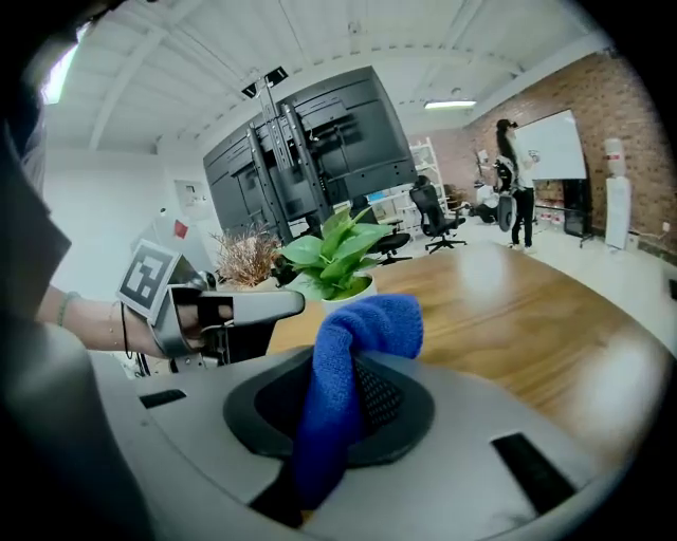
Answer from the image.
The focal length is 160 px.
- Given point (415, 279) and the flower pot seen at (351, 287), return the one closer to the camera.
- the flower pot seen at (351, 287)
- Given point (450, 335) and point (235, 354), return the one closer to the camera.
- point (235, 354)
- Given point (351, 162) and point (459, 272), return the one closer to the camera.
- point (459, 272)
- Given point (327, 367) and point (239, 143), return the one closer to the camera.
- point (327, 367)
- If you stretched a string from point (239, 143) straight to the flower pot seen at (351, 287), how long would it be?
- 104.4 cm
